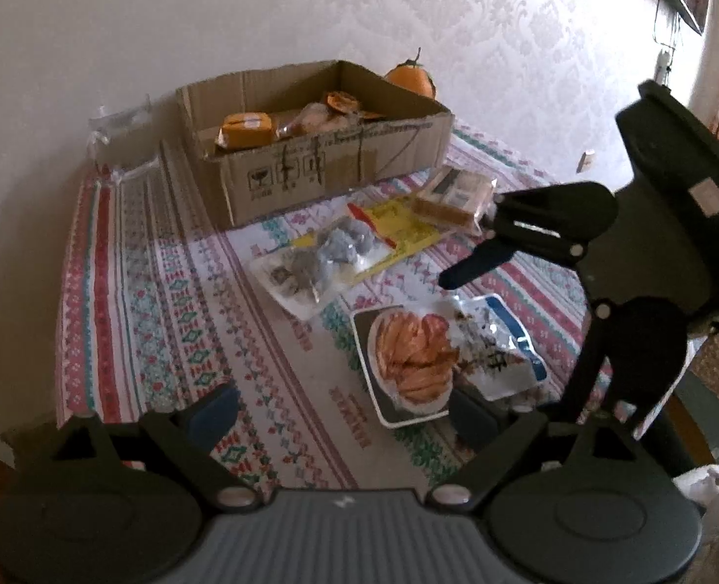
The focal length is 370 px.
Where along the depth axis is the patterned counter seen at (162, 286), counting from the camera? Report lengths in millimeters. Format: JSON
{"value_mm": 256}

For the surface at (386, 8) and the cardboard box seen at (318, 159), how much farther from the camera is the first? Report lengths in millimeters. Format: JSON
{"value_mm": 155}

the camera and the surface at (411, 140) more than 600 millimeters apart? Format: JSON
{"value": false}

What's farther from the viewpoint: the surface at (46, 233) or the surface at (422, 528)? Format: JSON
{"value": "surface at (46, 233)"}

